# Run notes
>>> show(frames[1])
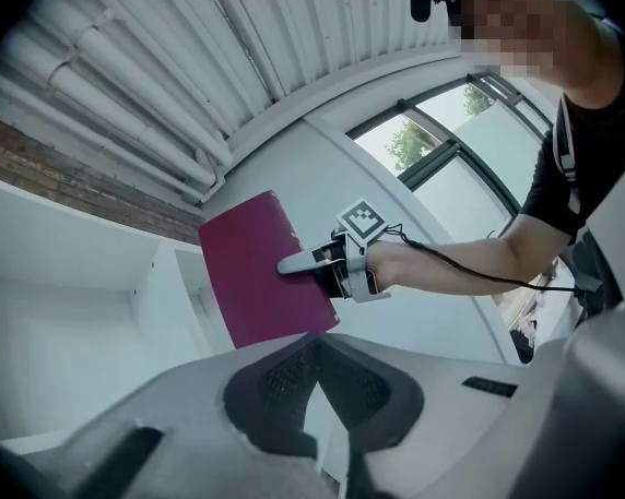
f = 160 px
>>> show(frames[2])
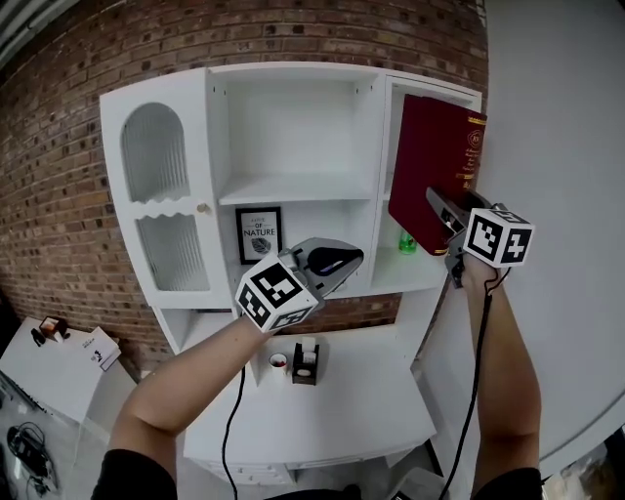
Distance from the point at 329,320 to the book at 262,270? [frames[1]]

13.1 cm

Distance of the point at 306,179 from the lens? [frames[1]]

96.9 cm

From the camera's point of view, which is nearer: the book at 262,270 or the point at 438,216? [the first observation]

the book at 262,270

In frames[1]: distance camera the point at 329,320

23.6 cm

